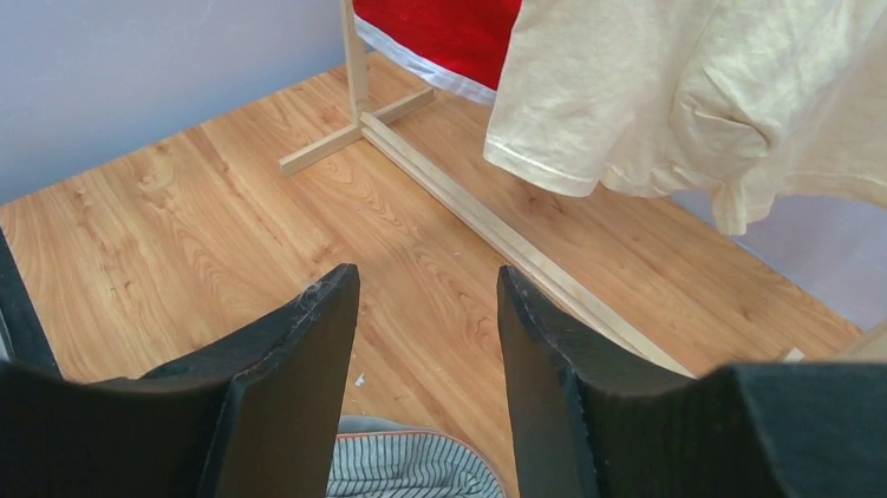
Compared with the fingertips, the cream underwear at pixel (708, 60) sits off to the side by 15 cm to the right.
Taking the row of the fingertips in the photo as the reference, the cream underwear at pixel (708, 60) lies above it.
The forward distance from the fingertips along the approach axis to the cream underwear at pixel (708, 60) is 17 cm.
